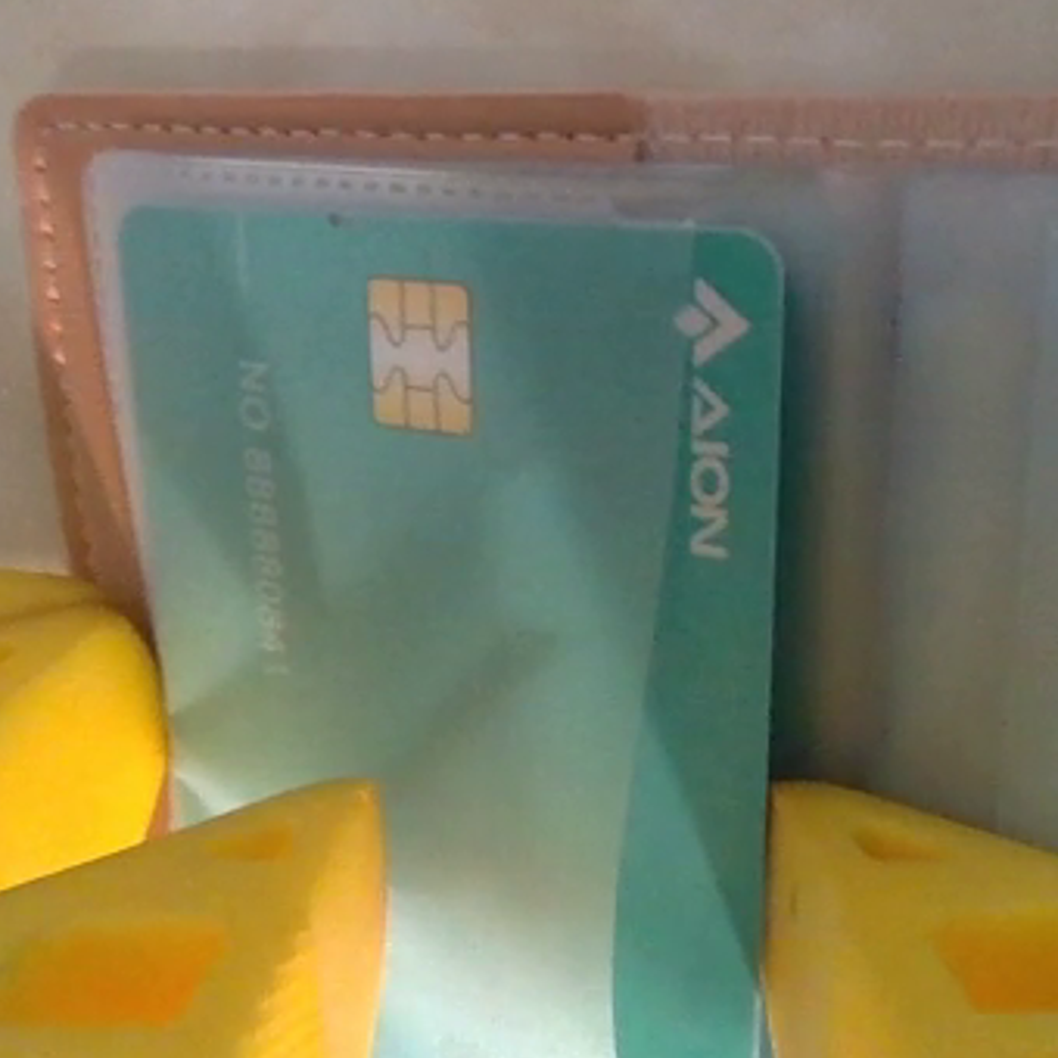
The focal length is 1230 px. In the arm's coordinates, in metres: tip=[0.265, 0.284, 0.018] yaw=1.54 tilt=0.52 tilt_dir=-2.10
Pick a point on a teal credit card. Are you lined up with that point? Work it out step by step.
Teal credit card: at (474, 524)
Going straight down, the gripper lands at: (575, 842)
Gap right in the picture ≈ -0.007 m
Gap up in the picture ≈ 0.025 m
Picture right, in the arm's axes = (cos(yaw), sin(yaw)) = (cos(1.54), sin(1.54)) = (0.031, 1.000)
Picture up, in the arm's axes = (-sin(yaw), cos(yaw)) = (-1.000, 0.031)
Move = gap right × picture right + gap up × picture up = -0.007 × (0.031, 1.000) + 0.025 × (-1.000, 0.031) = (-0.025, -0.006) m
New position = tip + move = (0.265, 0.284) + (-0.025, -0.006) = (0.240, 0.278) m
Length of the move = √((-0.025)² + (-0.006)²) = 0.026 m
Lined up (within 0.02 m)? 0.026 ≥ 0.02, so no
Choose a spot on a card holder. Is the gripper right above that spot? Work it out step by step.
Card holder: at (350, 126)
Going straight down, the gripper lands at: (575, 842)
Gap right in the picture ≈ -0.023 m
Gap up in the picture ≈ 0.053 m
Picture right, in the arm's axes = (cos(yaw), sin(yaw)) = (cos(1.54), sin(1.54)) = (0.031, 1.000)
Picture up, in the arm's axes = (-sin(yaw), cos(yaw)) = (-1.000, 0.031)
Move = gap right × picture right + gap up × picture up = -0.023 × (0.031, 1.000) + 0.053 × (-1.000, 0.031) = (-0.054, -0.021) m
New position = tip + move = (0.265, 0.284) + (-0.054, -0.021) = (0.211, 0.263) m
Length of the move = √((-0.054)² + (-0.021)²) = 0.058 m
Lined up (within 0.02 m)? 0.058 ≥ 0.02, so no
